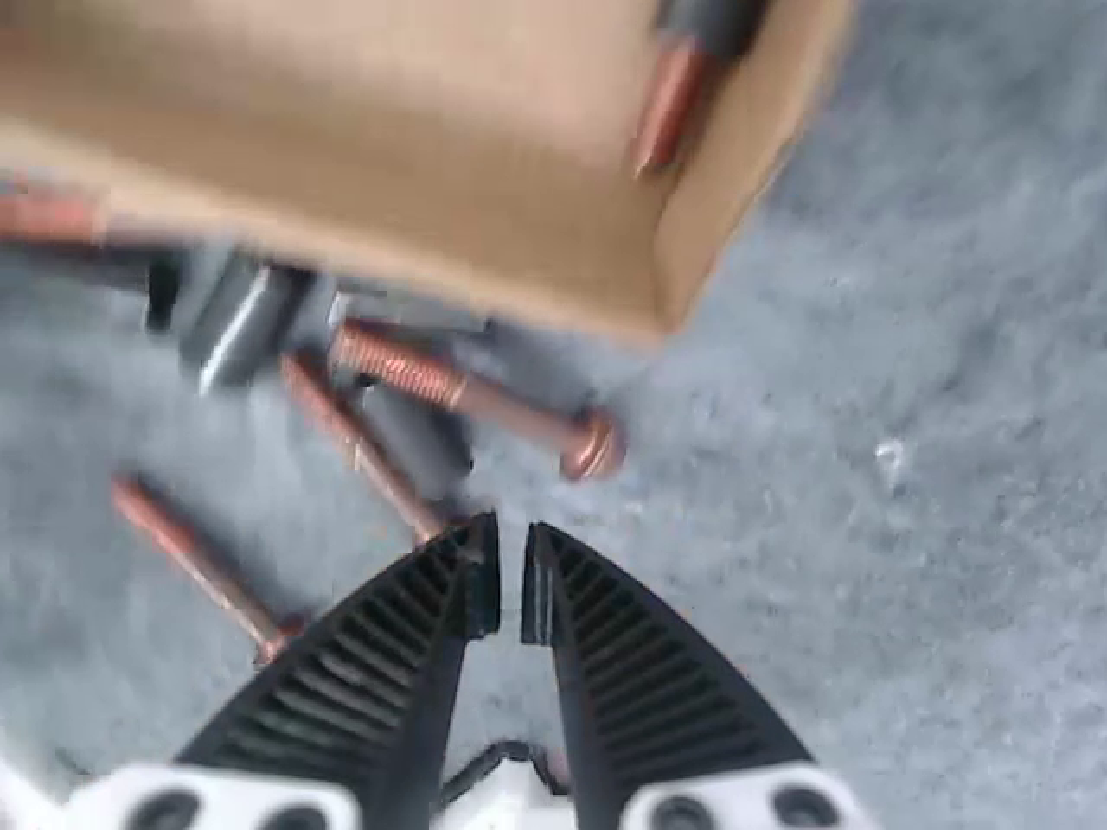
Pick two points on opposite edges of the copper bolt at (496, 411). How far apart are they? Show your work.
True size ≈ 7.6 cm
Edge pixels: (333, 353), (624, 458)
Size in pixels = √((624 - 333)² + (458 - 353)²) = 309 px
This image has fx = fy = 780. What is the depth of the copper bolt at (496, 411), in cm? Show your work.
Depth = focal length × true size / size in pixels = 780 × 7.6 / 309 = 19.2 cm
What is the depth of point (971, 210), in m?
0.173
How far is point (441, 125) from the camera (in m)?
0.165
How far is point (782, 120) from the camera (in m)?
0.128
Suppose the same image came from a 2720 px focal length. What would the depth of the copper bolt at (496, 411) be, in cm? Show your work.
Depth = focal length × true size / size in pixels = 2720 × 7.6 / 309 = 66.9 cm
